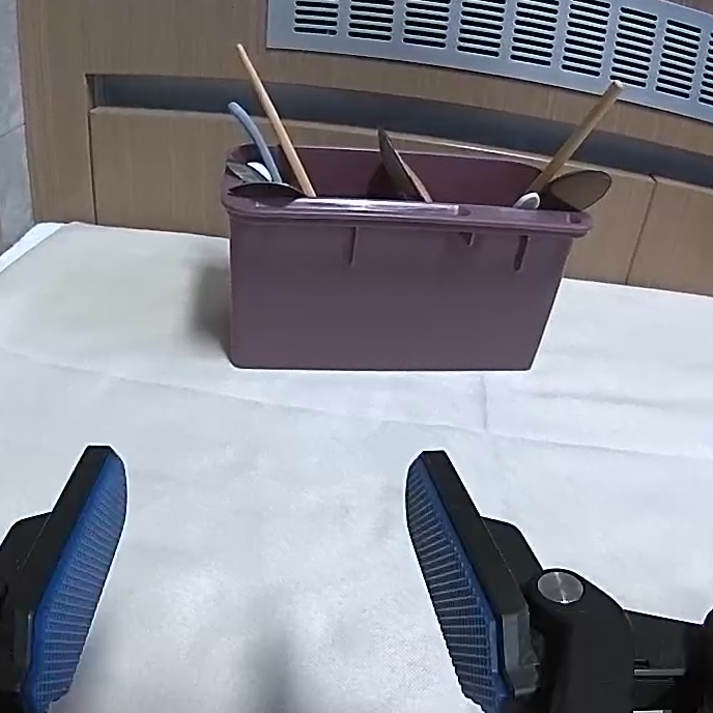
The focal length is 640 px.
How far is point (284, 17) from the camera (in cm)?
41.7
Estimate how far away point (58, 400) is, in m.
0.323
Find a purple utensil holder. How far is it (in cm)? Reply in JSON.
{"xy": [400, 279], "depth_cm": 32.5}
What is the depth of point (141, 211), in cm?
51.6
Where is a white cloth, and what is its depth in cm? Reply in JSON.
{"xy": [260, 523], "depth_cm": 26.4}
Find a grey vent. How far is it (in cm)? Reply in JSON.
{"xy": [591, 47], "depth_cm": 37.9}
